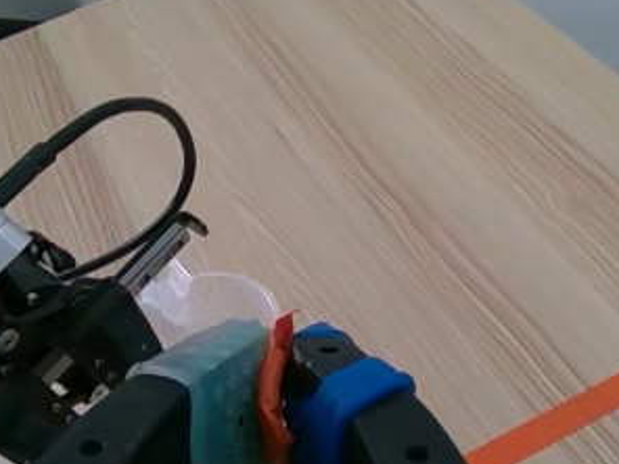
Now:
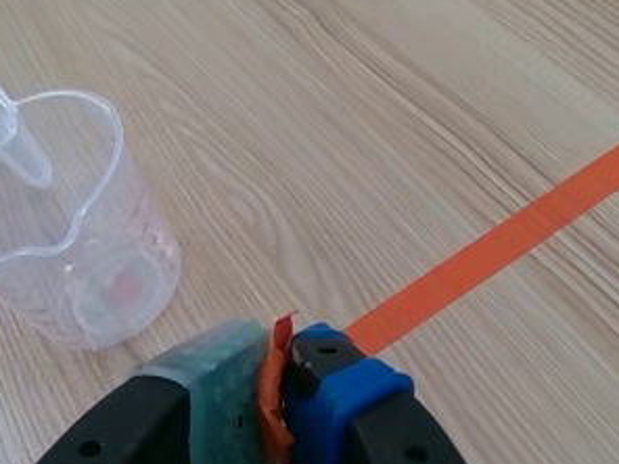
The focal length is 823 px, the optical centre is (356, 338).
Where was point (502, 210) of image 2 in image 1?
[546, 401]
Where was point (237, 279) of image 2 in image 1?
hidden
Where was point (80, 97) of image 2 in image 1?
[243, 280]
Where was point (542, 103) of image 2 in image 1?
[582, 318]
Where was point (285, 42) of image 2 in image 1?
[380, 230]
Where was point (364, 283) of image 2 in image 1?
hidden
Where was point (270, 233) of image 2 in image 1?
hidden
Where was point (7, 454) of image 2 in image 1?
out of view
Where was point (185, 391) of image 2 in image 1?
on the gripper
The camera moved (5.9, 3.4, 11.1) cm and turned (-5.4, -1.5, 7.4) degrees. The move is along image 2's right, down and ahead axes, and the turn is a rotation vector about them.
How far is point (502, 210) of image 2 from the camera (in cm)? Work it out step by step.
In image 1: (546, 401)
Lens distortion: small
With the camera's turn undone = (546, 401) rotated by (5.4, 1.5, -7.4) degrees = (570, 297)
Shift in y = 297 - 210 = 87 px
Pixels from centre = 297 - 338 = -41 px
Depth = (focal length · move down - pixels from centre · move ahead) / shift = (823 · 3.4 - (-41) · 11.1) / 87 = (2798.2 - (-455.1)) / 87 = 3253.3 / 87 = 37.4 cm
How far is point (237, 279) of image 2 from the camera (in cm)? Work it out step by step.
In image 1: hidden, so can't triangulate
Depth ≈ 38.7 cm
